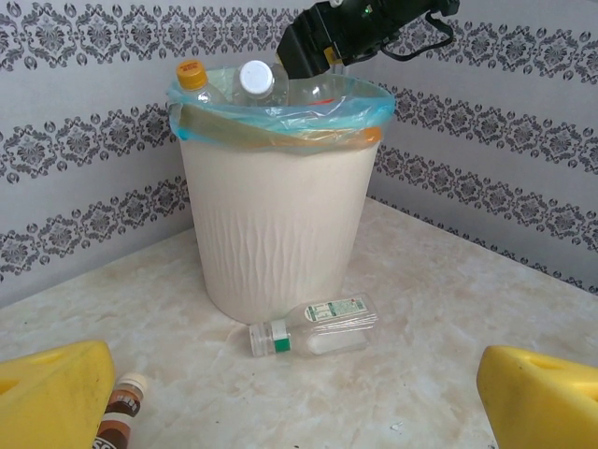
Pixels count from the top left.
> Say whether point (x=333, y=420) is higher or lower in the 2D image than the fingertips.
Lower
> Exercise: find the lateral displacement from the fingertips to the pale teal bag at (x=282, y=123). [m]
0.012 m left
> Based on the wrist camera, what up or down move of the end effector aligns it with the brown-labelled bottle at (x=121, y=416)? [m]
0.246 m down
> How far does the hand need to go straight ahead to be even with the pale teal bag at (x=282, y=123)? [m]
0.273 m
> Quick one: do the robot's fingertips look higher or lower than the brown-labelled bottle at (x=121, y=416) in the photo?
Higher
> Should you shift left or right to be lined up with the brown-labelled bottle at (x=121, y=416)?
Left
